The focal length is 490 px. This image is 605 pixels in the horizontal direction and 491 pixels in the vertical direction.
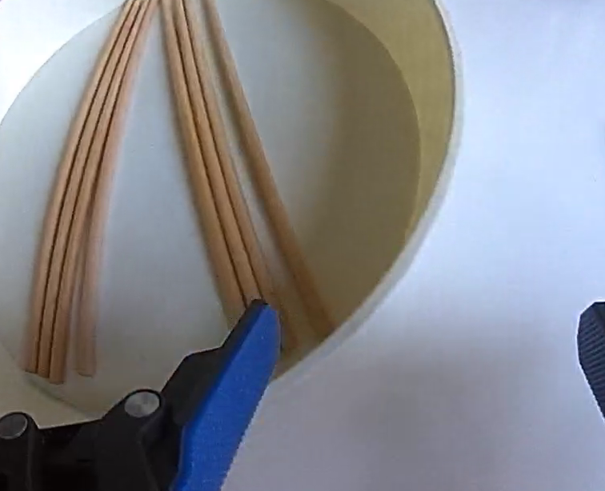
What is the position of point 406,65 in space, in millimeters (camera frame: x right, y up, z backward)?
(51, 92, -234)

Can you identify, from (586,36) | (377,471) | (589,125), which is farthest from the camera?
(586,36)

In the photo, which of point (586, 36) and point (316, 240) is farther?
point (586, 36)

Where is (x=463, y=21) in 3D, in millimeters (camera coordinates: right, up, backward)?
(101, 147, -285)

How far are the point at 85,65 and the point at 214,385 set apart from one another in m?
0.262

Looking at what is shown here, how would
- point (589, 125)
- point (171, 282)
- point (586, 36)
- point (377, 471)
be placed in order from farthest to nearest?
point (586, 36), point (589, 125), point (171, 282), point (377, 471)

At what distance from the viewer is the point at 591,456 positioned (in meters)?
0.181

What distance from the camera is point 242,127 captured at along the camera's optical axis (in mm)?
241

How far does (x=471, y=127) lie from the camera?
0.829ft

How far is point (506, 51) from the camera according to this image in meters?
0.271

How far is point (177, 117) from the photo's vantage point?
0.250 m

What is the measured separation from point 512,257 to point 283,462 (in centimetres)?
14.5

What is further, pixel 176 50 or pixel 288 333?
pixel 176 50

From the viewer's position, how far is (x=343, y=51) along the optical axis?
253mm

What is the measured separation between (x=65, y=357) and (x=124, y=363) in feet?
0.107

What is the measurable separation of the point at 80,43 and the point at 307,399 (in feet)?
0.851

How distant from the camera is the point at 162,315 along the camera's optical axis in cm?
21.1

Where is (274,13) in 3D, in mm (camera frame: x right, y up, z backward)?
(-22, 136, -271)

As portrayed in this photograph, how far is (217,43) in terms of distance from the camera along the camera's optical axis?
265 millimetres

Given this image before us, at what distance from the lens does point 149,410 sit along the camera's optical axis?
3.26 inches

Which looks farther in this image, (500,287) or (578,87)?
(578,87)

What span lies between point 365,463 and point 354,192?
0.398ft

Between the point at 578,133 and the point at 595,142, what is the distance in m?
0.012
